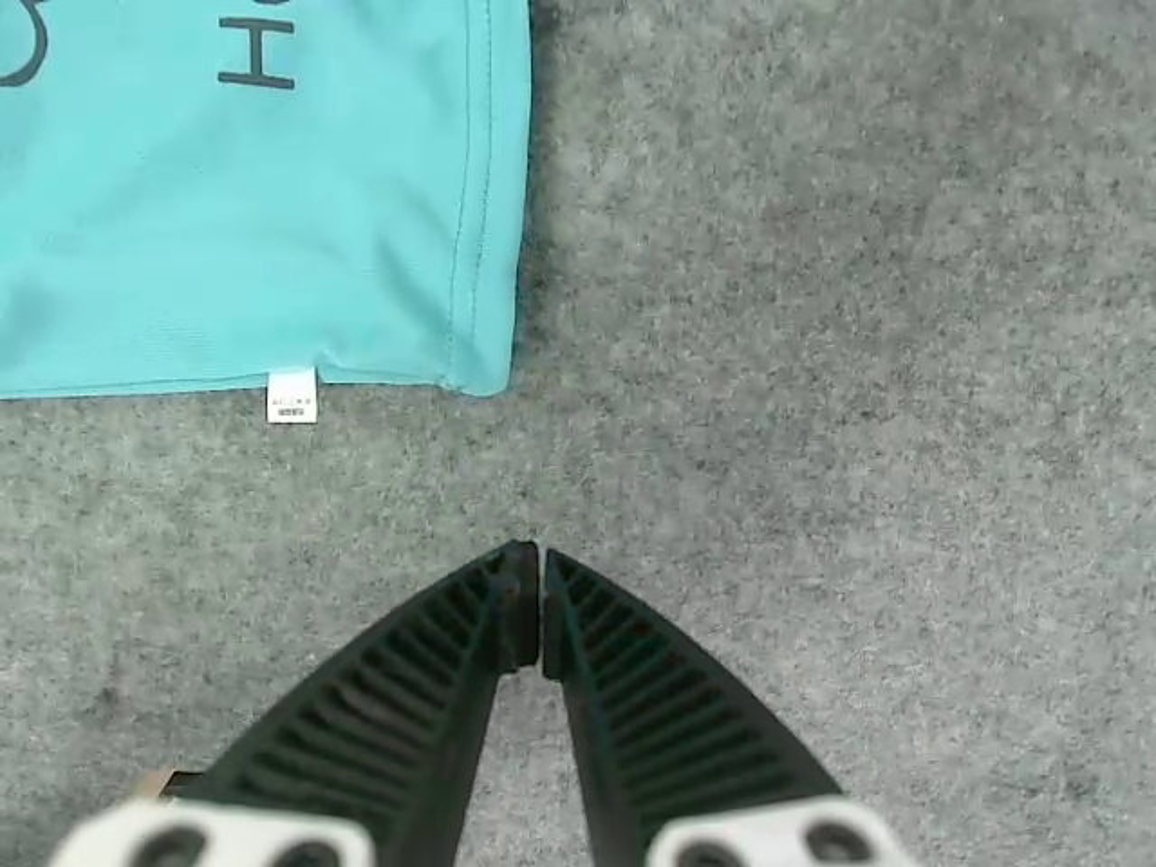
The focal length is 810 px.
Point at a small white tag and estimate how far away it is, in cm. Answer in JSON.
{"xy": [291, 398], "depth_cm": 24.5}
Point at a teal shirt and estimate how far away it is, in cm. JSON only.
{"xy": [235, 217], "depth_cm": 22.9}
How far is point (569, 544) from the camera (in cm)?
26.6
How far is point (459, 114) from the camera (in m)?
0.223
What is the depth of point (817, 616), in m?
0.281
